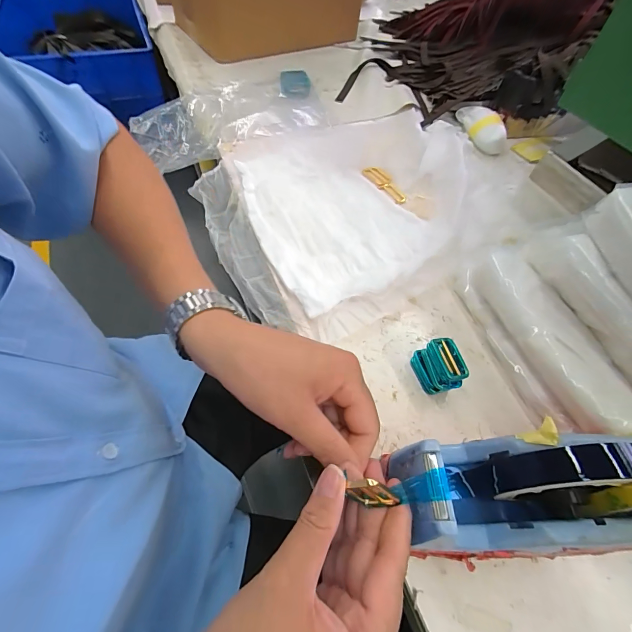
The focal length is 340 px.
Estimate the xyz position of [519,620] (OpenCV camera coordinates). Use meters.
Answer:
(0.150, 0.225, 0.255)

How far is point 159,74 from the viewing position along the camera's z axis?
156.4 centimetres

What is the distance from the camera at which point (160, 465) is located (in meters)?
0.275

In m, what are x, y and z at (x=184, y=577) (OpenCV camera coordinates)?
(-0.121, 0.240, 0.316)

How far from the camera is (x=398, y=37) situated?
0.880 metres

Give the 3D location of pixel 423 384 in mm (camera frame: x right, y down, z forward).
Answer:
(110, 70, 350)

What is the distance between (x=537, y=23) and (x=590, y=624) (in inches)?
39.37

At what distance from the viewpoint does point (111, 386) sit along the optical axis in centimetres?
24.4

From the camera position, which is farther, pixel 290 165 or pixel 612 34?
pixel 290 165

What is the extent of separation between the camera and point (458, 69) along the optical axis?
73.4 cm

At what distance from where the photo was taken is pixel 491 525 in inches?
9.41

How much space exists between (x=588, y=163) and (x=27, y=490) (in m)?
0.710

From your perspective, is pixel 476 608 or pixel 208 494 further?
pixel 208 494

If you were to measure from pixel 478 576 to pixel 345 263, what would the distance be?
323 mm

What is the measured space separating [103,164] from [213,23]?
1.355 meters

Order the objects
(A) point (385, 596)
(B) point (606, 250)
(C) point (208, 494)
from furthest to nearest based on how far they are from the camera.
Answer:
(C) point (208, 494)
(B) point (606, 250)
(A) point (385, 596)

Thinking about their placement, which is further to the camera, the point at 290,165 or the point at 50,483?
the point at 290,165

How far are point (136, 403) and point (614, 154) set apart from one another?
65.2 centimetres

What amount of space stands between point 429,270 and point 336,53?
2.216 feet

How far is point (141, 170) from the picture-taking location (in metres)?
0.315

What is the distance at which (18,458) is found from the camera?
181mm

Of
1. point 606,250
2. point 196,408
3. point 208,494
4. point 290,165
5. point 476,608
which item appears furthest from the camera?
point 290,165

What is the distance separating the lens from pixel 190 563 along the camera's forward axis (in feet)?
1.064
